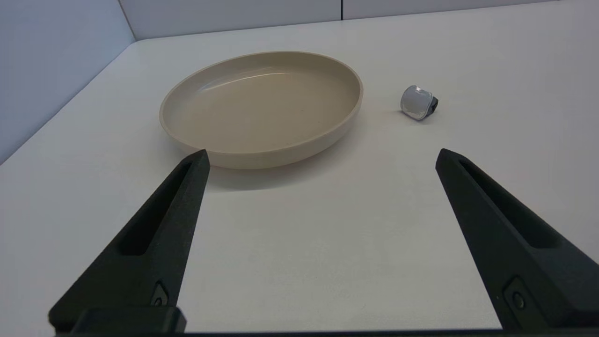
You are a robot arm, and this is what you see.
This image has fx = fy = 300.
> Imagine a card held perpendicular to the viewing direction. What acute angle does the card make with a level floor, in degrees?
49
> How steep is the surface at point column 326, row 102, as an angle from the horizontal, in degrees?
11
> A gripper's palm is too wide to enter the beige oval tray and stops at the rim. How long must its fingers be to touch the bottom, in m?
0.028
